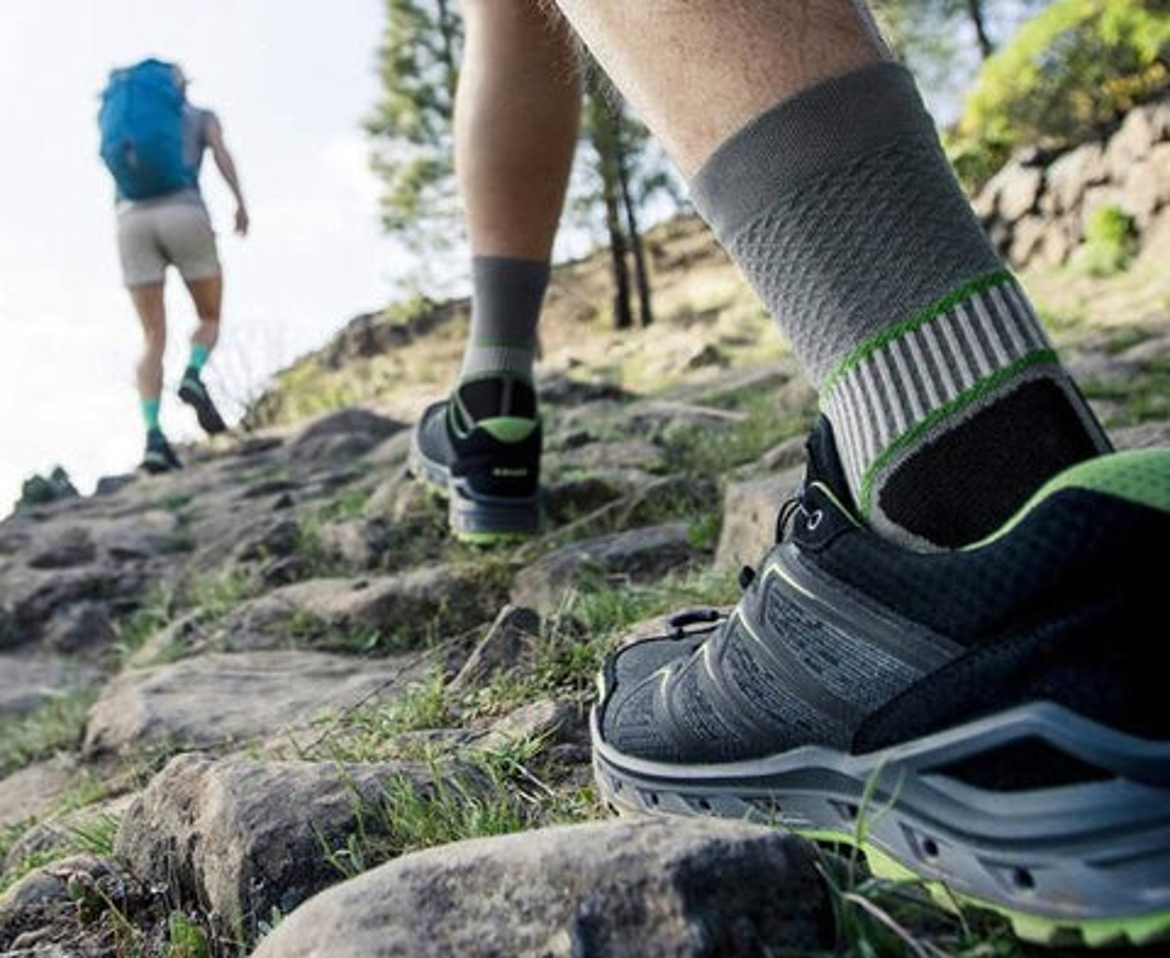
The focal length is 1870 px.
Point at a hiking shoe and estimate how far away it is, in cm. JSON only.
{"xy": [483, 459], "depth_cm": 126.7}
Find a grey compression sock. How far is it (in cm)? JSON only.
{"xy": [898, 308], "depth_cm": 74.4}
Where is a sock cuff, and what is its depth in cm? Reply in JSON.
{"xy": [808, 142], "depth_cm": 74.7}
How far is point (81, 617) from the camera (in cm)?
170.8
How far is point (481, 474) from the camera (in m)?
1.275
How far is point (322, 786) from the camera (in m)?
0.831
